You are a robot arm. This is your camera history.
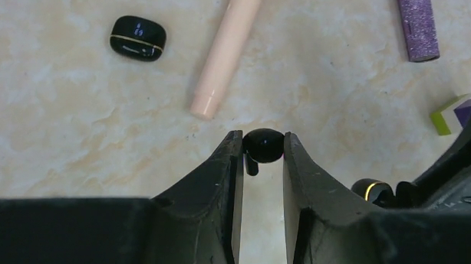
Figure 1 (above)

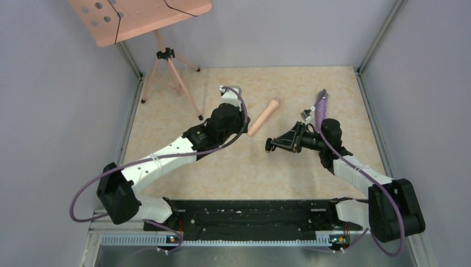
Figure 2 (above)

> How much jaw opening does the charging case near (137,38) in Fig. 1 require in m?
0.053
